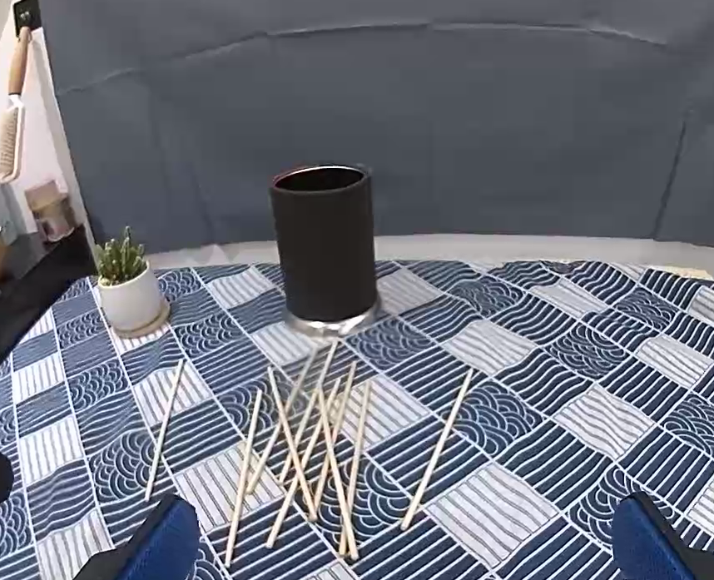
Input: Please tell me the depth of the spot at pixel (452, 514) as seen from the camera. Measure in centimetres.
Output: Close to 34.6cm.
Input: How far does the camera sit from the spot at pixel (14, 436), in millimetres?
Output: Around 453mm.
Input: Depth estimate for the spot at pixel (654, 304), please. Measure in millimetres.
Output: I'd say 561mm.
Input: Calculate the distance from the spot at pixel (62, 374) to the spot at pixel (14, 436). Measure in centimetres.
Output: That's roughly 10.8cm.
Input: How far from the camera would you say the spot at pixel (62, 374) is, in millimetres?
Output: Around 545mm.
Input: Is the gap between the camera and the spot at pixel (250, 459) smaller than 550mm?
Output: Yes.
